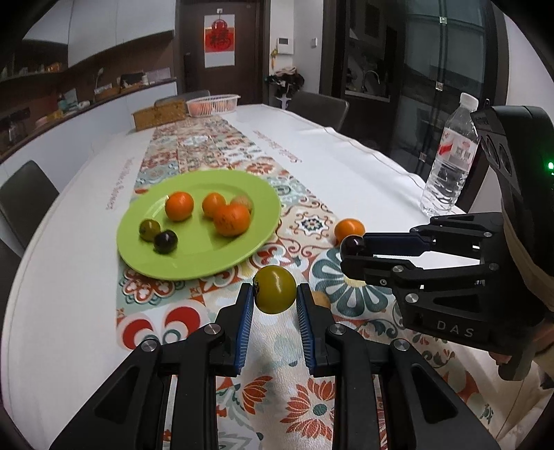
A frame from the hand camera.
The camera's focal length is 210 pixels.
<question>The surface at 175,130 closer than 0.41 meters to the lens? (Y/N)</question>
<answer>N</answer>
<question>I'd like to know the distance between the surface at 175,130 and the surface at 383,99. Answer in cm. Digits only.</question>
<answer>241.0</answer>
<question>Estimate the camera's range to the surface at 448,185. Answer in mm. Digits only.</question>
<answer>240</answer>
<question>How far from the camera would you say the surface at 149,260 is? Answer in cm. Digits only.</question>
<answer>19.5</answer>
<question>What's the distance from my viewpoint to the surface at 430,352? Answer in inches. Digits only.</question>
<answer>5.4</answer>
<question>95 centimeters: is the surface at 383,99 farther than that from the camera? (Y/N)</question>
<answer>Y</answer>
